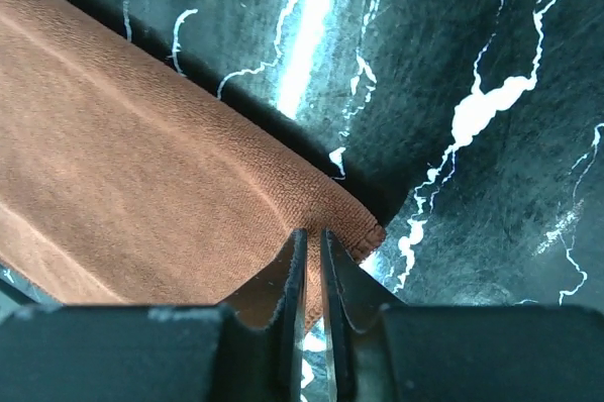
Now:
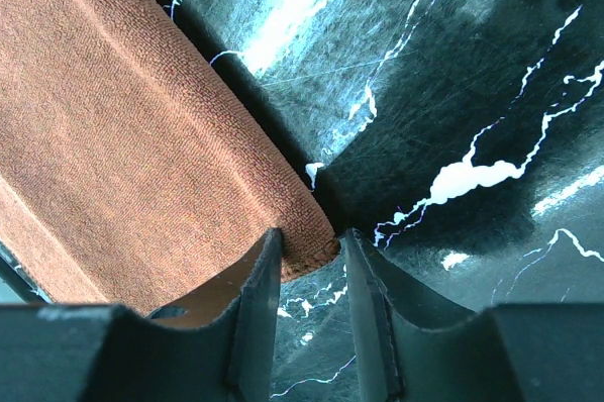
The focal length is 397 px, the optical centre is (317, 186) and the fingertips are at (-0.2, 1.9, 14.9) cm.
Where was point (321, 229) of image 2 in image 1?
[360, 220]
